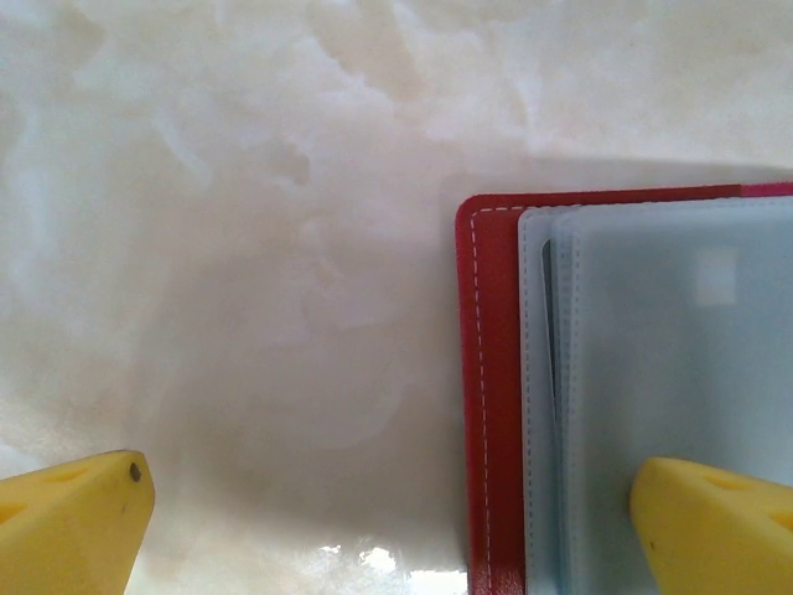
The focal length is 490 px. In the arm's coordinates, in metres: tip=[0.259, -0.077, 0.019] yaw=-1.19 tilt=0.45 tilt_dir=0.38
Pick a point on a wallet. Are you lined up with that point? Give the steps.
Wallet: at (560, 269)
Spot straight below the gripper: (392, 461)
Error right in the picture: about 0.031 m
Error up in the picture: about 0.040 m
Picture right, in the arm's axes = (cos(yaw), sin(yaw)) = (cos(-1.19), sin(-1.19)) = (0.372, -0.928)
Picture up, in the arm's axes = (-sin(yaw), cos(yaw)) = (0.928, 0.372)
Move = error right * picture right + error up * picture up = 0.031 * (0.372, -0.928) + 0.040 * (0.928, 0.372) = (0.049, -0.014) m
Target = tip + move = (0.259, -0.077) + (0.049, -0.014) = (0.308, -0.091) m
Distance to move = sqrt(0.049^2 + (-0.014)^2) = 0.051 m
Lined up (within 0.02 m)? 0.051 >= 0.02, so no
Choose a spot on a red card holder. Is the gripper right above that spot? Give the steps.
Red card holder: at (486, 232)
Spot straight below the gripper: (392, 461)
Error right in the picture: about 0.018 m
Error up in the picture: about 0.048 m
Picture right, in the arm's axes = (cos(yaw), sin(yaw)) = (cos(-1.19), sin(-1.19)) = (0.372, -0.928)
Picture up, in the arm's axes = (-sin(yaw), cos(yaw)) = (0.928, 0.372)
Move = error right * picture right + error up * picture up = 0.018 * (0.372, -0.928) + 0.048 * (0.928, 0.372) = (0.051, 0.001) m
Target = tip + move = (0.259, -0.077) + (0.051, 0.001) = (0.310, -0.076) m
Distance to move = sqrt(0.051^2 + 0.001^2) = 0.051 m
Lined up (within 0.02 m)? 0.051 >= 0.02, so no
